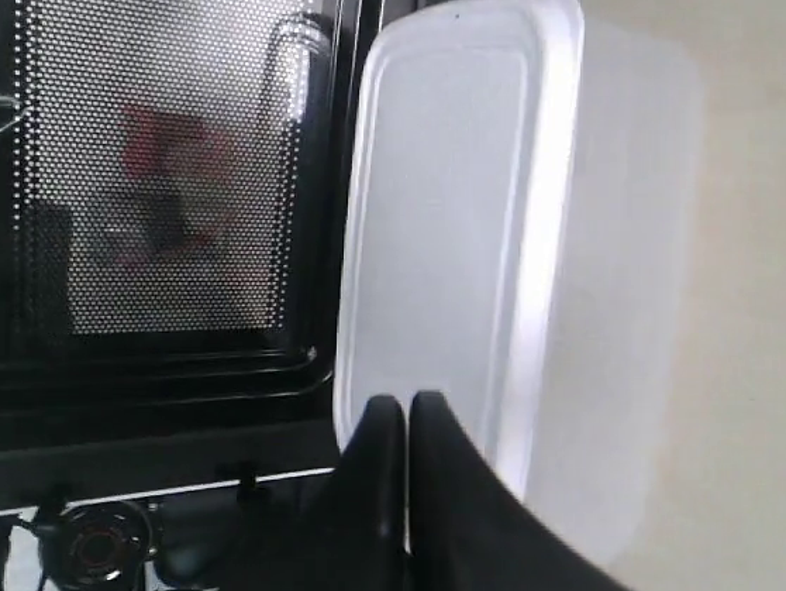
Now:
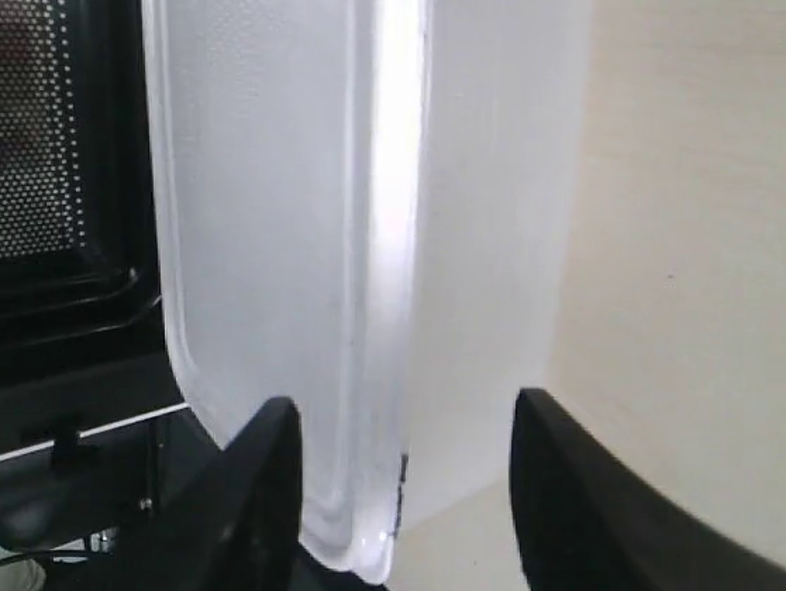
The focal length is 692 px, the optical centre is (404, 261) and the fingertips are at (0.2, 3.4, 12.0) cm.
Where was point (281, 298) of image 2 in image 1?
[436, 376]
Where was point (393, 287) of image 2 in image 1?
[526, 376]
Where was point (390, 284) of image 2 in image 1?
[524, 373]
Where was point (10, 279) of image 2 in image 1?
[213, 346]
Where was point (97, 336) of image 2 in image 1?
[279, 399]
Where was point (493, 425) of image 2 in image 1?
[610, 511]
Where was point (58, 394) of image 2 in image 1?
[244, 442]
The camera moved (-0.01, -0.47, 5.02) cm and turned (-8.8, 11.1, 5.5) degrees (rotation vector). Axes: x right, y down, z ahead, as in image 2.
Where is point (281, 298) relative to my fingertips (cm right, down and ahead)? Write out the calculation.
Same point in image 1: (436, 376)
Lens distortion: small
Corrected for the turn = (436, 376) rotated by (8.8, -11.1, -5.5) degrees = (307, 272)
Disparity in x = 307 - 281 = 26 px
Pixels from centre = 307 - 404 = -97 px
Depth = (focal length × move right - pixels from centre × move ahead) / disparity = (692 × (-0.01) - (-97) × 5.02) / 26 = (-6.92 - (-486.94)) / 26 = 480.02 / 26 = 18.5 cm
Right of the camera = (x - centre x) × depth / focal length = (281 - 404) × 18.5 / 692 = -3.3 cm
Down from the camera = (y - centre y) × depth / focal length = (298 - 261) × 18.5 / 692 = 1.0 cm
From the fingertips = (right, down, depth) - fingertips = (-3.3, 1.0, 18.5) - (0.2, 3.4, 12.0) = (-3.5, -2.4, 6.5) cm
Between the fingers? no
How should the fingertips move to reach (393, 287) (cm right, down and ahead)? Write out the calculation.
Same point in image 1: (526, 376)
Lens distortion: small
Corrected for the turn = (526, 376) rotated by (8.8, -11.1, -5.5) degrees = (395, 262)
Disparity in y = 262 - 287 = -25 px
Pixels from centre = 262 - 261 = 1 px
Depth = (focal length × move down - pixels from centre × move ahead) / disparity = (692 × (-0.47) - 1 × 5.02) / (-25) = (-325.24 - 5.02) / (-25) = -330.26 / (-25) = 13.2 cm
Right of the camera = (x - centre x) × depth / focal length = (393 - 404) × 13.2 / 692 = -0.2 cm
Down from the camera = (y - centre y) × depth / focal length = (287 - 261) × 13.2 / 692 = 0.5 cm
From the fingertips = (right, down, depth) - fingertips = (-0.2, 0.5, 13.2) - (0.2, 3.4, 12.0) = (-0.4, -2.9, 1.2) cm
Between the fingers? no
